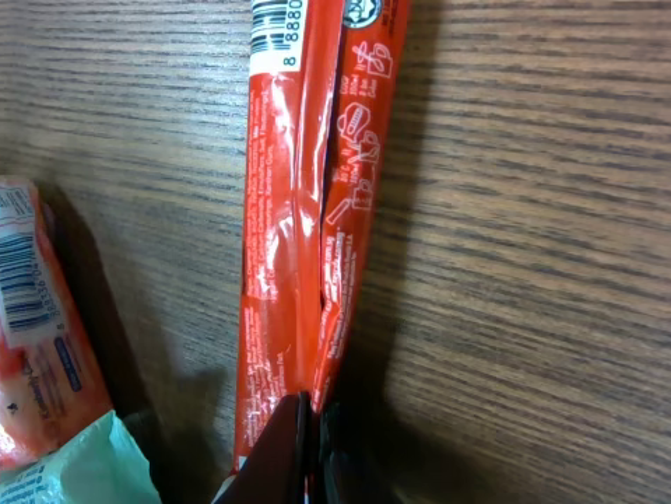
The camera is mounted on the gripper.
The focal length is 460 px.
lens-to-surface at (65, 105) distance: 128mm.
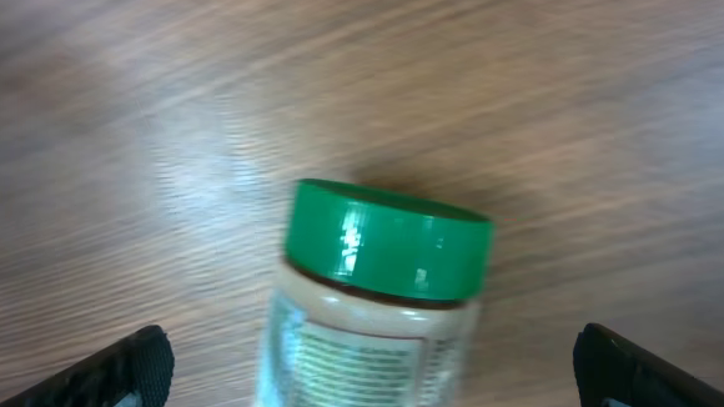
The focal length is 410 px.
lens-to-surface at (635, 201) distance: 157mm.
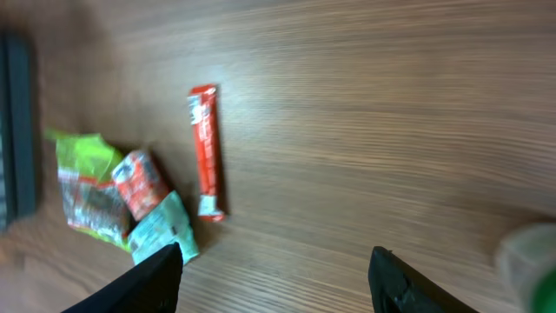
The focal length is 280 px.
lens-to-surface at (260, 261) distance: 310mm.
